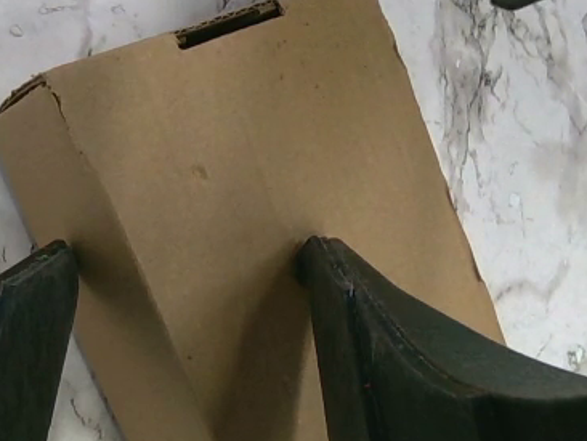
Say how much deeper point (x=435, y=108) sits than point (x=438, y=403).
Approximately 18.6 cm.
Point (x=212, y=140) or point (x=18, y=292), farther from camera?
Point (x=212, y=140).
Please report the distance between the lens and point (x=0, y=190).
Approximately 15.9 cm.
I want to know how far point (x=71, y=398) is from the camera.
Approximately 17.0 cm.
the depth at point (x=313, y=21)?
Approximately 15.3 cm.
